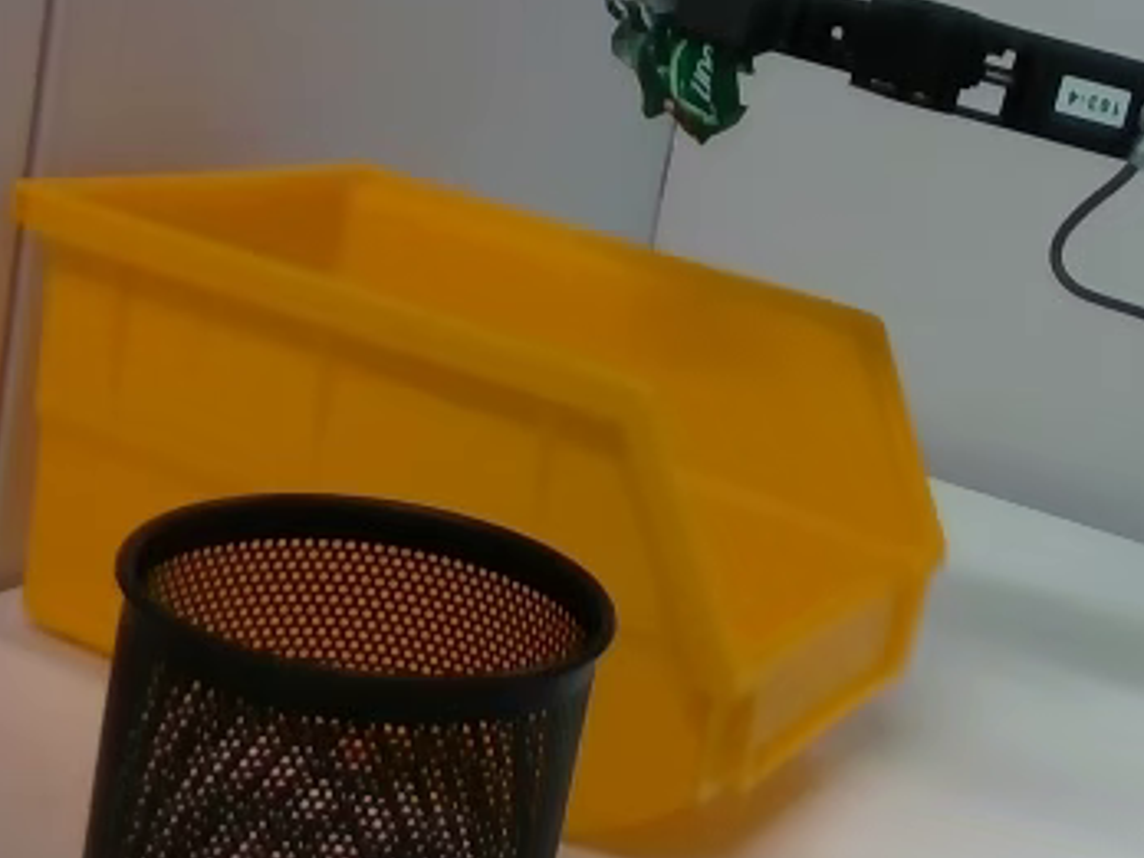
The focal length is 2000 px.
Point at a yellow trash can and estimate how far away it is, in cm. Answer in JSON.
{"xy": [491, 422], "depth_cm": 46.7}
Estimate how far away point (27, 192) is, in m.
0.508
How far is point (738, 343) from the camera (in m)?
0.582
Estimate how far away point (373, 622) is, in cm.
38.7
